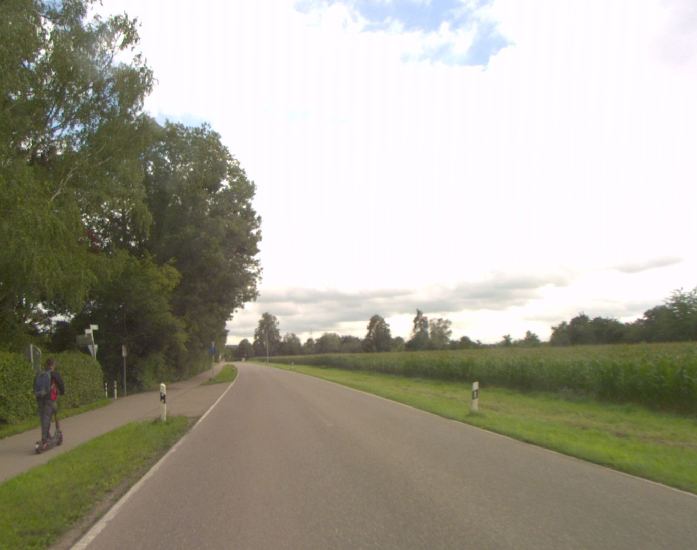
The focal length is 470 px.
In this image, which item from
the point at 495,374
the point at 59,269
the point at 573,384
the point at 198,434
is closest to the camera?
the point at 198,434

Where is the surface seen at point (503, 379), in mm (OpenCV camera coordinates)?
(7236, 5153, 24206)

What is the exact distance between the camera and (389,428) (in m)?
10.5

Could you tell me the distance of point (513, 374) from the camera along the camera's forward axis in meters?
23.2

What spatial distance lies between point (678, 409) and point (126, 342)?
24632 mm

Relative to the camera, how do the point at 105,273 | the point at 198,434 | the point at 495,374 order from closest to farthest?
the point at 198,434 → the point at 105,273 → the point at 495,374

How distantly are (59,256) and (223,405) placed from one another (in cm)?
757

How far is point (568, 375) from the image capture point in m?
19.5

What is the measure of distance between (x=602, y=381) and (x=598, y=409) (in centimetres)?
276

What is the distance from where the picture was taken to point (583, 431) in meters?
11.4

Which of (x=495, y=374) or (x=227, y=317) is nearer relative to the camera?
(x=495, y=374)

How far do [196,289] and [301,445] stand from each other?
1161 inches

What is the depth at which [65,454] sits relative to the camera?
338 inches

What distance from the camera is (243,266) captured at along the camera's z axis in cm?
3998

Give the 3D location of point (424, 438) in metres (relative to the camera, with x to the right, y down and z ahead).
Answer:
(1.43, 3.22, 9.33)

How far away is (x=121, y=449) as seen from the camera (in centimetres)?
798

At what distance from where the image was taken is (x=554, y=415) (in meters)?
14.3

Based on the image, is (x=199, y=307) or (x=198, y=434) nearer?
(x=198, y=434)

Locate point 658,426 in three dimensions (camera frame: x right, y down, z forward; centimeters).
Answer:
(712, 366, 1229)

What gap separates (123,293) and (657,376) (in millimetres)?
24266

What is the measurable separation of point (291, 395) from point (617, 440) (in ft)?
37.4

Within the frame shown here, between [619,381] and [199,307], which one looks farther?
[199,307]

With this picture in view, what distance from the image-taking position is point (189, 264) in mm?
39741
